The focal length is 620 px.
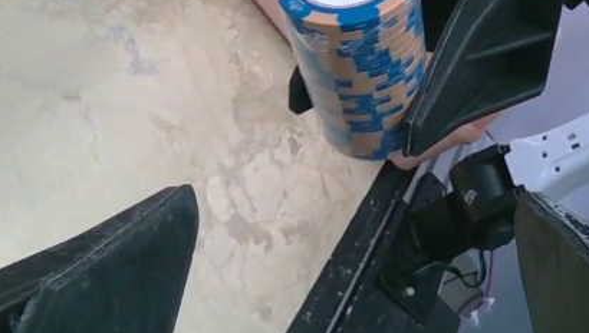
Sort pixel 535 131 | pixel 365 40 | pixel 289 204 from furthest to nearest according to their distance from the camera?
pixel 535 131 > pixel 289 204 > pixel 365 40

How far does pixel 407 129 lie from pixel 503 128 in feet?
2.477

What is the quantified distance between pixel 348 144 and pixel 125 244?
0.347ft

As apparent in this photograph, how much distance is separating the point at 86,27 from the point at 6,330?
1.693 ft

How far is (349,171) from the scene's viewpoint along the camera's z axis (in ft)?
2.240

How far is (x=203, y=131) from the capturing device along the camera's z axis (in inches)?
22.88

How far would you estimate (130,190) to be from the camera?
50.8 cm

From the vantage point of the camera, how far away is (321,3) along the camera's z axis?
0.531 ft

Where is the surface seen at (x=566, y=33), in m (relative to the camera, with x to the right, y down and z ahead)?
(0.365, -0.177, 0.777)

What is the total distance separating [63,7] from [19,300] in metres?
0.514

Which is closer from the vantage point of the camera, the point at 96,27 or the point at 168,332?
the point at 168,332

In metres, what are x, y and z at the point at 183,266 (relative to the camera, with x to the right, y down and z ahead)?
(-0.024, 0.022, 0.146)

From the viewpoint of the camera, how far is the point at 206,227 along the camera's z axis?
534 millimetres

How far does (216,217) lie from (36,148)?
14.9 centimetres

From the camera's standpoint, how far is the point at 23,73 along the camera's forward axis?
0.498m

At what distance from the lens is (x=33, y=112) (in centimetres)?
48.9

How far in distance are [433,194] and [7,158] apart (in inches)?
18.03

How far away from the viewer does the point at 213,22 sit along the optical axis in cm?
66.1

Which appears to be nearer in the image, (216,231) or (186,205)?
(186,205)

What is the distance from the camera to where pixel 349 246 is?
0.626 meters

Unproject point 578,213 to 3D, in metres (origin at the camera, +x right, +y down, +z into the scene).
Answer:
(0.424, 0.072, 0.888)

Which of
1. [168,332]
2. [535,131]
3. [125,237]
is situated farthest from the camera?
[535,131]

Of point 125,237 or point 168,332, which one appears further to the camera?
point 168,332
